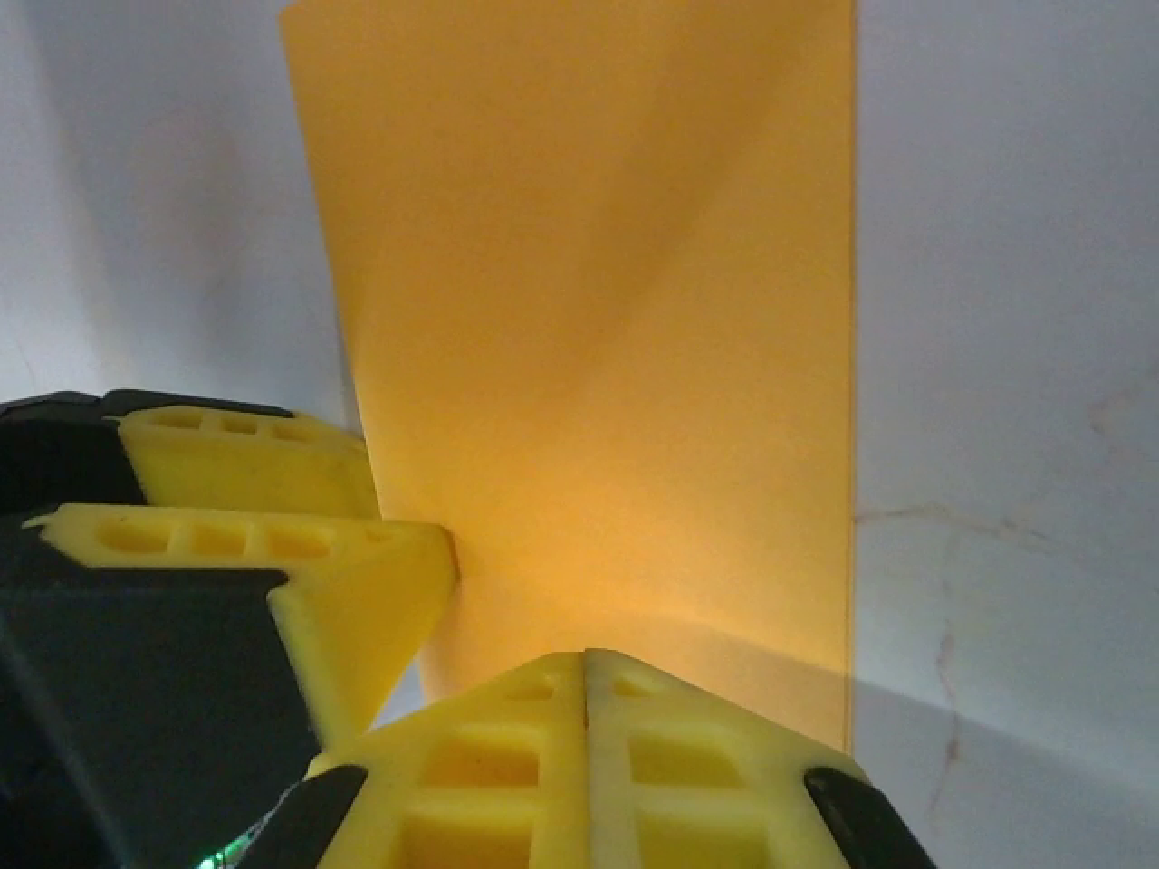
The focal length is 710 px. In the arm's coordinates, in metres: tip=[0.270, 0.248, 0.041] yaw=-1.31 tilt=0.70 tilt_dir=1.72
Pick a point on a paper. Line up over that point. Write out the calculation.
Paper: pixel (598, 326)
Spot straight below the gripper: (704, 587)
Error right in the picture ≈ -0.022 m
Error up in the picture ≈ 0.039 m
Picture right, in the arm's axes = (cos(yaw), sin(yaw)) = (cos(-1.31), sin(-1.31)) = (0.258, -0.966)
Picture up, in the arm's axes = (-sin(yaw), cos(yaw)) = (0.966, 0.258)
Move = error right * picture right + error up * picture up = -0.022 * (0.258, -0.966) + 0.039 * (0.966, 0.258) = (0.032, 0.031) m
New position = tip + move = (0.270, 0.248) + (0.032, 0.031) = (0.302, 0.279) m
Length of the move = sqrt(0.032^2 + 0.031^2) = 0.045 m
Lined up to begin with (within 0.02 m)? 0.045 >= 0.02, so no
